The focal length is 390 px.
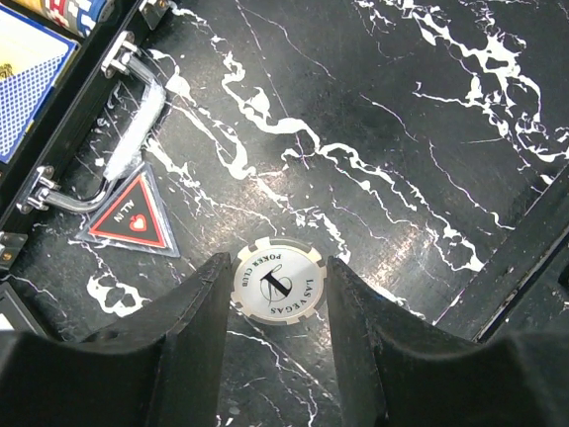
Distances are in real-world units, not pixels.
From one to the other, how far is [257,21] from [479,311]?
27.0 centimetres

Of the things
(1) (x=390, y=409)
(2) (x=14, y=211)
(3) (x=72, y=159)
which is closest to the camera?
(1) (x=390, y=409)

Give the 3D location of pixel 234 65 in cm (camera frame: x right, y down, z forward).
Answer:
(-3.8, -11.0, 29.0)

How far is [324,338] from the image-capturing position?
27.0cm

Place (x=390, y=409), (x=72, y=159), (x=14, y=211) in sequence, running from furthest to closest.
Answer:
(x=72, y=159) → (x=14, y=211) → (x=390, y=409)

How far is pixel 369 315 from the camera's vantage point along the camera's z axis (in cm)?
8.7

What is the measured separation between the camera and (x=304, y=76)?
290mm

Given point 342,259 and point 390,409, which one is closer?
point 390,409

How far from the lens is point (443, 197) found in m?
0.28

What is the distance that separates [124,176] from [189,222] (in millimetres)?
56

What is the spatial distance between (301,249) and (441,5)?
25.9 centimetres

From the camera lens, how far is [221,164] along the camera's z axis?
0.28 metres

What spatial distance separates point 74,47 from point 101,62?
0.02 meters

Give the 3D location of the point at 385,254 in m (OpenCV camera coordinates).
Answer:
(0.072, 0.029, 0.277)

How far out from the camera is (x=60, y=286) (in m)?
0.27

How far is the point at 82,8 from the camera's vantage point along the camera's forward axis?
244mm

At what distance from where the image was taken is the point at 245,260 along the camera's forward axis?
0.15 m

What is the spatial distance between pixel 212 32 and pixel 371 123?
0.453 ft

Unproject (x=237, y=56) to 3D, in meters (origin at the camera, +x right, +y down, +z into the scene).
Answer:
(-0.035, -0.117, 0.291)

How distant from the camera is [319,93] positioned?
28.9 cm

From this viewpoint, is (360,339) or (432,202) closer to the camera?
(360,339)

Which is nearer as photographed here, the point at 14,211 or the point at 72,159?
the point at 14,211

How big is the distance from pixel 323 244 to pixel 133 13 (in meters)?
0.20
